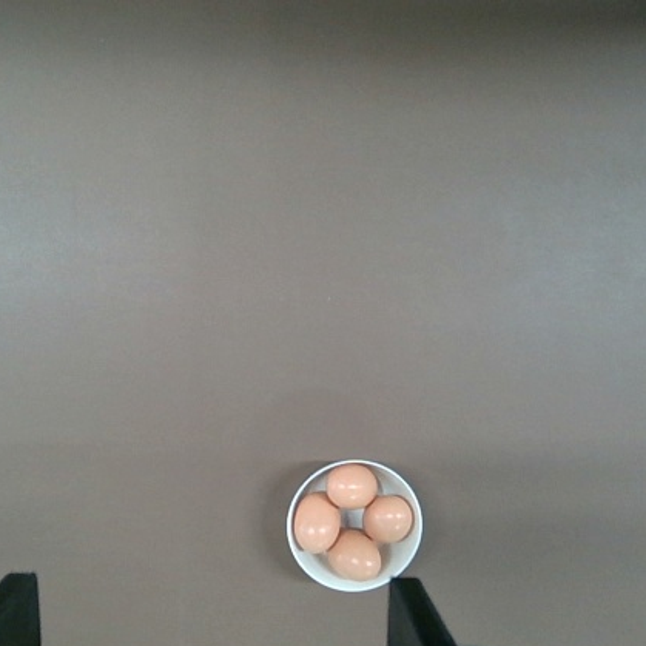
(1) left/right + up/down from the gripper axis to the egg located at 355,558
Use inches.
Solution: Move 3.9 in right and 5.7 in down.
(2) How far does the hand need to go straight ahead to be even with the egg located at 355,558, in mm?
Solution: About 342 mm, forward only.
